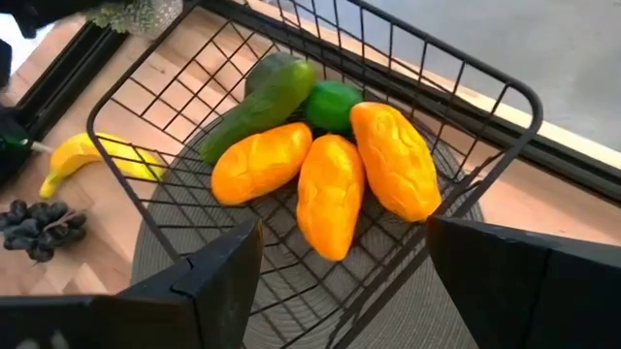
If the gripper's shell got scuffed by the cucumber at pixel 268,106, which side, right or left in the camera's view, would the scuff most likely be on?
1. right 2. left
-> 2
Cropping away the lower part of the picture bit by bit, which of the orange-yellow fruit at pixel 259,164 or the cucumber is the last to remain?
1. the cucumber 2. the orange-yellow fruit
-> 1
